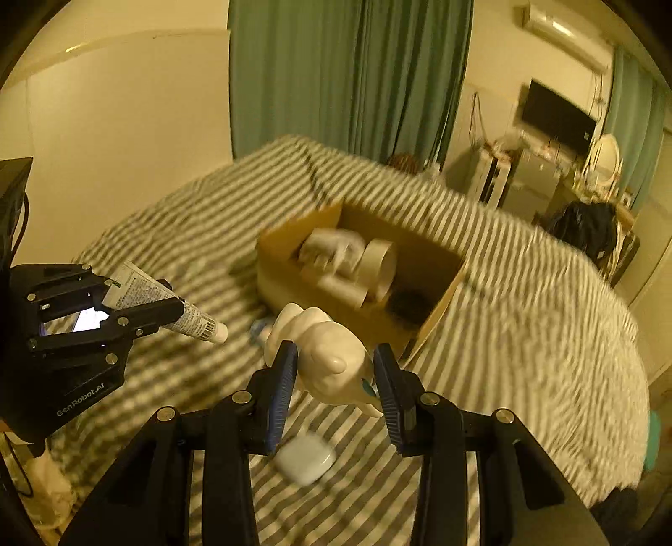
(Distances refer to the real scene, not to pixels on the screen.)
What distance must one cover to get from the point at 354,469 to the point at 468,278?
369 mm

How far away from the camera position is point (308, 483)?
0.607 feet

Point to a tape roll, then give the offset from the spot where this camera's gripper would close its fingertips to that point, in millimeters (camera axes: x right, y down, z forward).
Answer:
(380, 261), offset (60, -64, 221)

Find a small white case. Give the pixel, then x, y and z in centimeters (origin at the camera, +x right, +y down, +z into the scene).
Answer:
(306,458), at (-2.7, 16.6, 20.2)

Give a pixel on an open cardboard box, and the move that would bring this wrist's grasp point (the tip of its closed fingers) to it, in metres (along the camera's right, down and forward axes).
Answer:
[437,311], offset (0.104, -0.006, 0.124)

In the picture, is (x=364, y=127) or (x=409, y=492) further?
(x=364, y=127)

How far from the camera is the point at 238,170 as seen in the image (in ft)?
1.440

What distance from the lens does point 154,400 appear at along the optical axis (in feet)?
0.632

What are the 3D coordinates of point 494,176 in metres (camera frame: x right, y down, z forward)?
(1.183, -0.783, 1.551)

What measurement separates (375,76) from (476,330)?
2425 mm

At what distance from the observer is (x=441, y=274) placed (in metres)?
0.367

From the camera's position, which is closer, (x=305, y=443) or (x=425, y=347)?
(x=305, y=443)

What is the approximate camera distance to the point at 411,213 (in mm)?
513

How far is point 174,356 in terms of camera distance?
229 mm

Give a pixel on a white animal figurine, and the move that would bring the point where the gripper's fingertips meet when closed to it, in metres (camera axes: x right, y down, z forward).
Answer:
(323,353), offset (-0.006, -0.005, -0.018)

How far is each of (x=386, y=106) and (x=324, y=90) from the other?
83.5 centimetres

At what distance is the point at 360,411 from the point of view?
9.79 inches

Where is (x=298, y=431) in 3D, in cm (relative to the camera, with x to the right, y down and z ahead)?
(-3.8, 15.5, 23.5)

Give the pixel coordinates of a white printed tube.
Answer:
(141, 290)

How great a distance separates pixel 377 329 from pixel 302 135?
1.553m

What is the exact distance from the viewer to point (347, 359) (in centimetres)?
11.2

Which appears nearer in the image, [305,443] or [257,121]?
[305,443]
